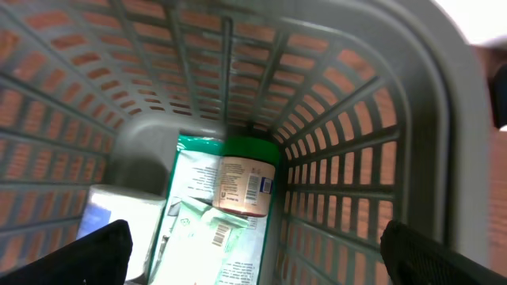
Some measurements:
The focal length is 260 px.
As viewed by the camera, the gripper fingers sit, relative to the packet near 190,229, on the right.
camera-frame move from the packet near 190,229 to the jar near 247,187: 2.7 inches to the right, 2.2 inches up and 1.1 inches back
